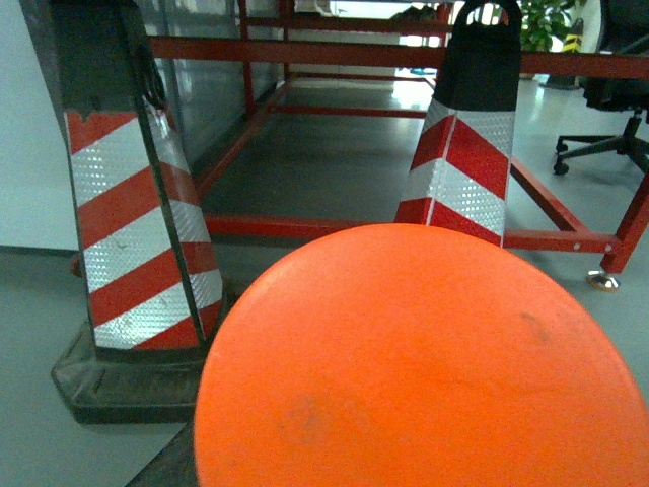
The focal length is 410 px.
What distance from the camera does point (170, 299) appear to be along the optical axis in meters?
0.689

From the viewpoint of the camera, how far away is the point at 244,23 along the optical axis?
2.043 metres

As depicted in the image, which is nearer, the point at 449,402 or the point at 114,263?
the point at 449,402

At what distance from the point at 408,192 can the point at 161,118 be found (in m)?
0.426

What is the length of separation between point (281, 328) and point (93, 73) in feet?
1.971

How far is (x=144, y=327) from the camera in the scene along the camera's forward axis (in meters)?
0.706

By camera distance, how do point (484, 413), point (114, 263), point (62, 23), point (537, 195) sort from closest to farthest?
point (484, 413)
point (62, 23)
point (114, 263)
point (537, 195)

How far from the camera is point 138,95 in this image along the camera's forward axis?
1.823 ft

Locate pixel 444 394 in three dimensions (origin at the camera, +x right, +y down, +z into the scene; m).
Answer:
(0.020, 0.026, 0.075)

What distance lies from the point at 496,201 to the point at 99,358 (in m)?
0.741

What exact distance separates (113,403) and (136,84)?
508mm

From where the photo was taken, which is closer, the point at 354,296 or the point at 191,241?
the point at 354,296

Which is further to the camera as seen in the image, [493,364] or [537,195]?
[537,195]

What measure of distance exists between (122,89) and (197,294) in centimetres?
33.9

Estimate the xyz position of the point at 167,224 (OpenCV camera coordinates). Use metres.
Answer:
(-0.258, -0.043, 0.636)

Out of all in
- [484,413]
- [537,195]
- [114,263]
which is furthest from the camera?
[537,195]

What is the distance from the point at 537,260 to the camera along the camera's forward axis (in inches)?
48.38

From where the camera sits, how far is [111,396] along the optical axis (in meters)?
0.692

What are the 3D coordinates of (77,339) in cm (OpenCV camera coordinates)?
(-50.3, 17.1, 80.1)

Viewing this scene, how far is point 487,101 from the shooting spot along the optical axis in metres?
0.600

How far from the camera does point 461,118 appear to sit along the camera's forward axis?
0.605 metres

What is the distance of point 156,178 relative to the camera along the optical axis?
60.3 centimetres
